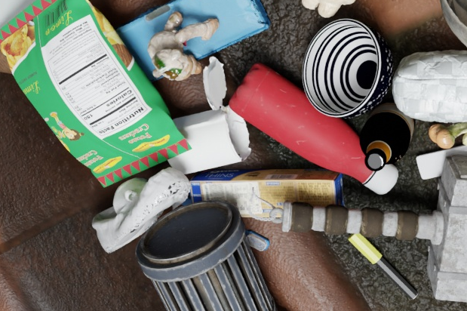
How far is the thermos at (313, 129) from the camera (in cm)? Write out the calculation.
Edges: (241, 82), (390, 190)
True span across the line of sight: about 23.9 cm
Span in pixels = sqrt((390 - 241)^2 + (190 - 82)^2) = 184 px
Focal length: about 690 px
Distance from the camera = focal length * true span / span in pixels = 690 * 23.9 / 184 = 89.6 cm
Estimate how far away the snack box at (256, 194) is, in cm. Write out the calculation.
Edges: (190, 194), (342, 194)
True span across the line of sight: about 20.8 cm
Span in pixels = 342 - 190 = 152 px
Distance from the camera = focal length * true span / span in pixels = 690 * 20.8 / 152 = 94.4 cm
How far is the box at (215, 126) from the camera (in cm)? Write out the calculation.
Edges: (210, 57), (210, 169)
True span across the line of sight: about 14.8 cm
Span in pixels = 169 - 57 = 112 px
Distance from the camera = focal length * true span / span in pixels = 690 * 14.8 / 112 = 91.2 cm
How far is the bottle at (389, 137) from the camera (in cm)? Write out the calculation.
Edges: (381, 104), (381, 169)
True span across the line of sight: about 7.7 cm
Span in pixels = 169 - 104 = 65 px
Distance from the camera = focal length * true span / span in pixels = 690 * 7.7 / 65 = 81.7 cm
